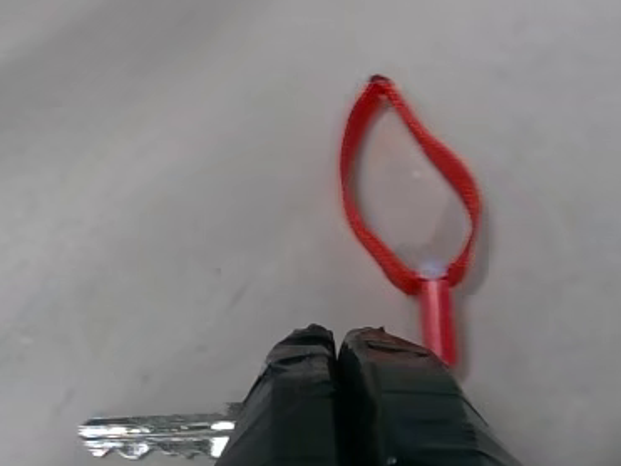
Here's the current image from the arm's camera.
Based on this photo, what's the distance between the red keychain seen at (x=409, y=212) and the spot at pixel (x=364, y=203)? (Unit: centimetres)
Around 0.9 cm.
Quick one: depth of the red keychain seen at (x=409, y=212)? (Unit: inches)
Maybe 5.4 in.
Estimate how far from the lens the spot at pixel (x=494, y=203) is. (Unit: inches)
Around 5.5 in.
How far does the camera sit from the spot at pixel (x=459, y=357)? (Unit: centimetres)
Its depth is about 12.1 cm.
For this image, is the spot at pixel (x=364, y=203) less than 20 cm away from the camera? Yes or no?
yes
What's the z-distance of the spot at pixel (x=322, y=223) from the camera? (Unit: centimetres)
It's 13.7 cm away.
